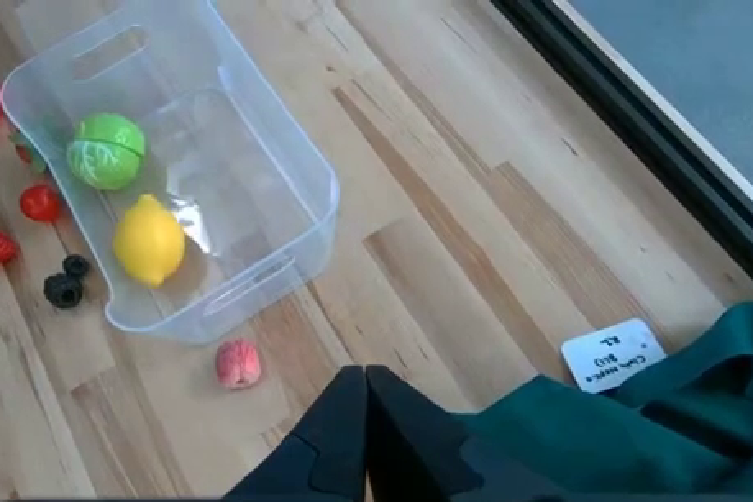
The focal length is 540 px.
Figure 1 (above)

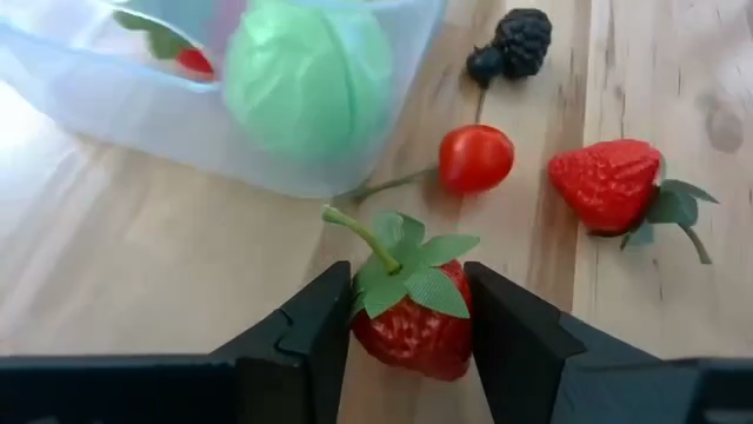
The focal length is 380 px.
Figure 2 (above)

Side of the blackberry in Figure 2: right.
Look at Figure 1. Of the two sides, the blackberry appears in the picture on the left.
